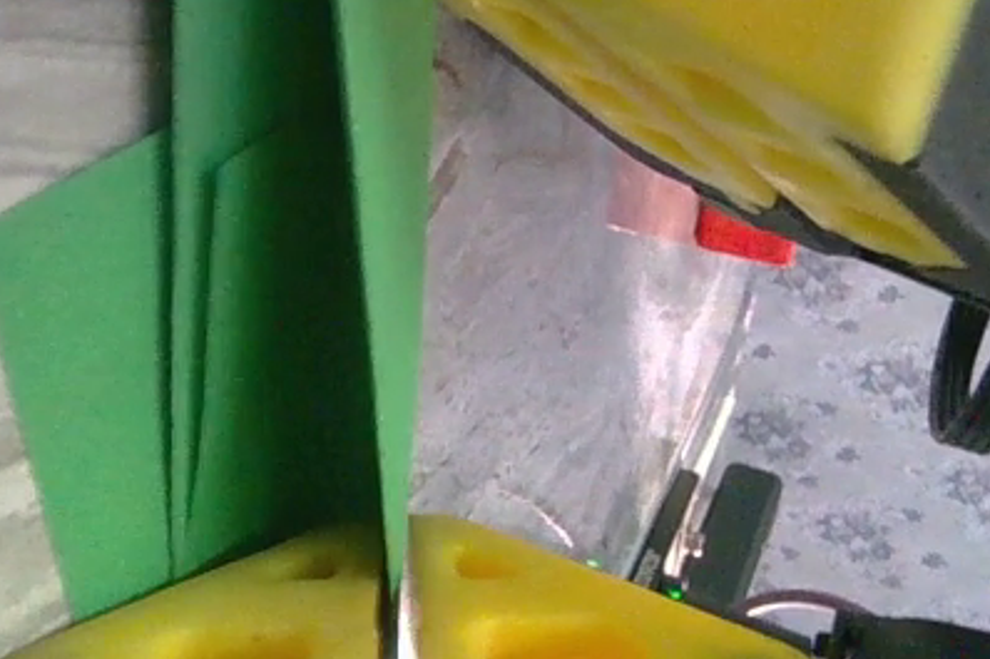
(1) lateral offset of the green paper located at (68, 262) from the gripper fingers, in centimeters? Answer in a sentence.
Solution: The TCP must translate sideways to align with the green paper located at (68, 262), by 2.0 cm to the left.
